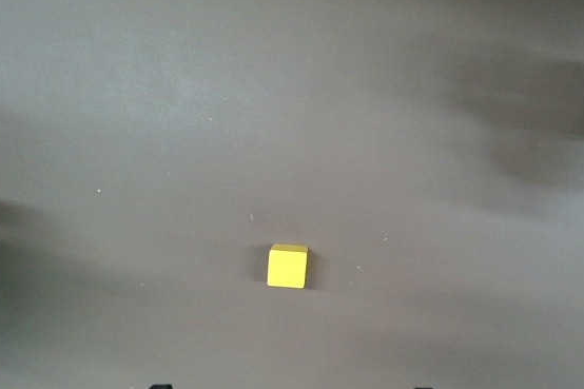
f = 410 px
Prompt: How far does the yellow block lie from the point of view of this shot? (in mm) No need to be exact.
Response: ~542 mm

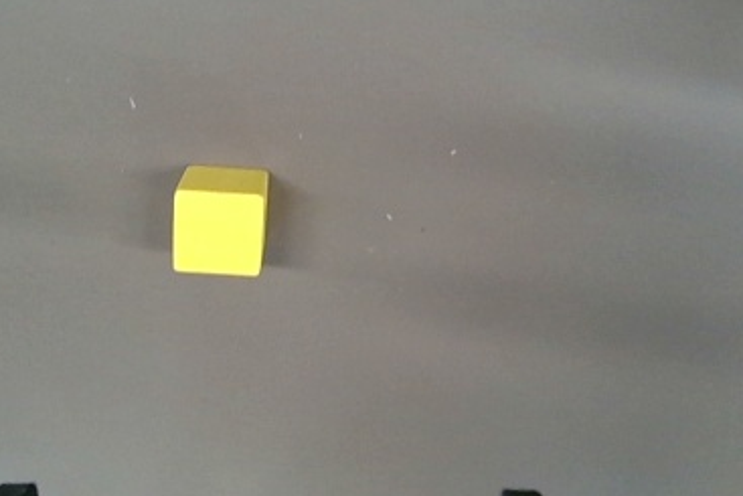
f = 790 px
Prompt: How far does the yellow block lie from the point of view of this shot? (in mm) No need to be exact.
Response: ~439 mm

